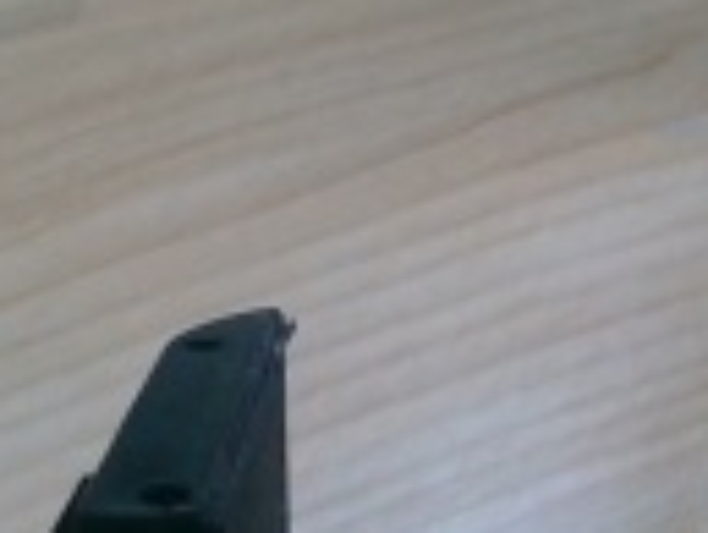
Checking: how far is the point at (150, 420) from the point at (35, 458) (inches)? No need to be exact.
3in
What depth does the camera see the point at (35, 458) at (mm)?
156mm
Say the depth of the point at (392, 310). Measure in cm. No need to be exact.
18cm
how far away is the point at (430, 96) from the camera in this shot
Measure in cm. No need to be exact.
22cm
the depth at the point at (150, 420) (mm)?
84mm
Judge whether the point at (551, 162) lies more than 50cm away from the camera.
no
